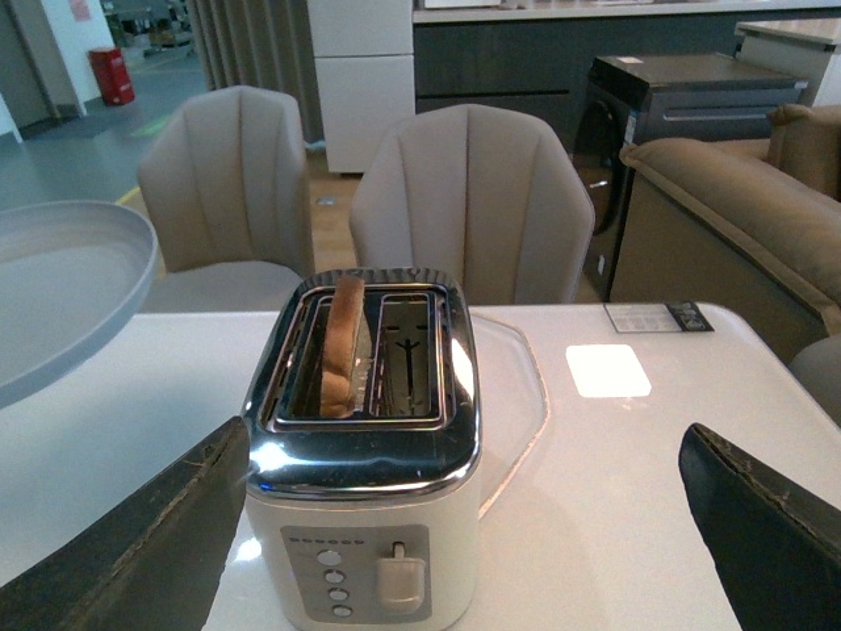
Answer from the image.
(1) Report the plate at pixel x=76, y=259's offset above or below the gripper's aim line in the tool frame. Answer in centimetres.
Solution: down by 8.3cm
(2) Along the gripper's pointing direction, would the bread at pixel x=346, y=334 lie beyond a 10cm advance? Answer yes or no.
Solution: yes
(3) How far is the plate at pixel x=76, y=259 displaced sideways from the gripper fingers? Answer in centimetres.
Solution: left by 26.3cm
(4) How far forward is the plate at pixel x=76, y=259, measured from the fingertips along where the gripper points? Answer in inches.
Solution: ~11.0in
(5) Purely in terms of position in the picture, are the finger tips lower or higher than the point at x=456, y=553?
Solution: higher
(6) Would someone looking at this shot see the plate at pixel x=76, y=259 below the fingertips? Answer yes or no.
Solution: no
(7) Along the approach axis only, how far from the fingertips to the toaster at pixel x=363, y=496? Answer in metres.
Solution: ~0.116m
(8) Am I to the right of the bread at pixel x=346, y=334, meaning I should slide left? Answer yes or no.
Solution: yes
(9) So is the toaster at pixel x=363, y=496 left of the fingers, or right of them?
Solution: left
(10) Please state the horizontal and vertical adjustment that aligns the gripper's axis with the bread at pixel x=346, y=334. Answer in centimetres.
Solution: left by 5.7cm, down by 10.8cm
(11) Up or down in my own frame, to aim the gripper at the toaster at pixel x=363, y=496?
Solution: down
